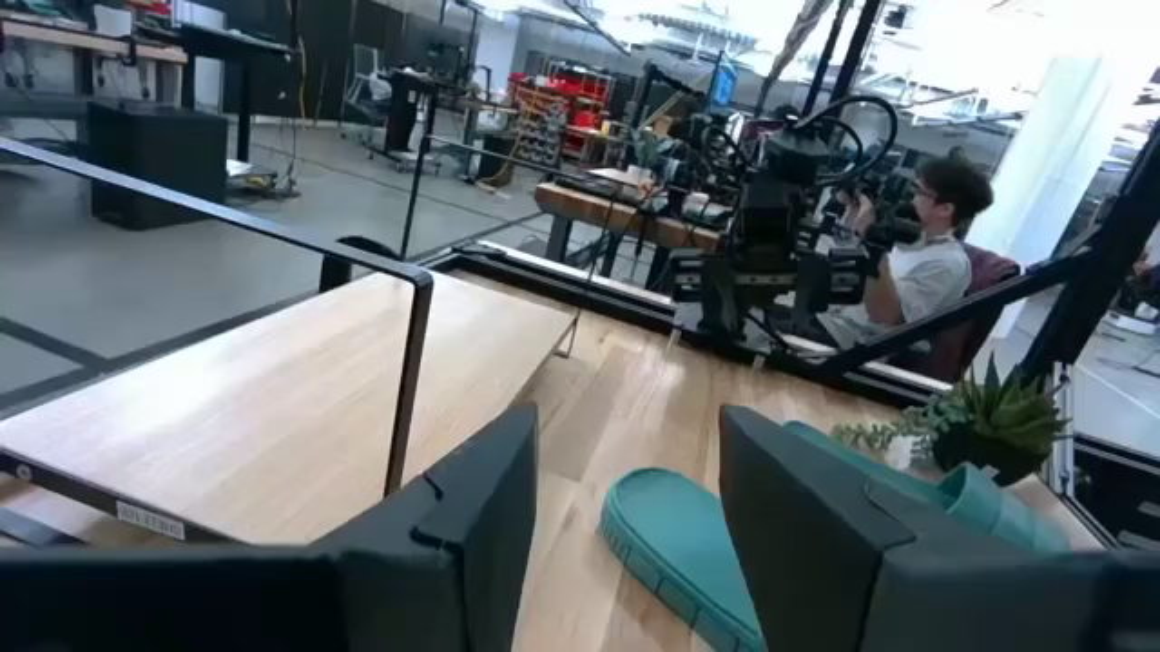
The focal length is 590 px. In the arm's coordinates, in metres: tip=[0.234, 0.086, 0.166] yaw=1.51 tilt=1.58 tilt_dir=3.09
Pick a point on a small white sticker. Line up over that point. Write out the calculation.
Small white sticker: pixel (147, 518)
Going straight down, the gripper lands: below the picture
Offset right in the picture: about -0.178 m
Offset up in the picture: about 0.123 m
Picture right, in the arm's axes = (cos(yaw), sin(yaw)) = (cos(1.51), sin(1.51)) = (0.061, 0.998)
Picture up, in the arm's axes = (-sin(yaw), cos(yaw)) = (-0.998, 0.061)
Move = offset right * picture right + offset up * picture up = -0.178 * (0.061, 0.998) + 0.123 * (-0.998, 0.061) = (-0.134, -0.170) m
Goal = tip + move = (0.234, 0.086) + (-0.134, -0.170) = (0.100, -0.084) m
Distance to move = sqrt((-0.134)^2 + (-0.170)^2) = 0.216 m
Lined up before moving (within 0.02 m)? 0.216 >= 0.02, so no
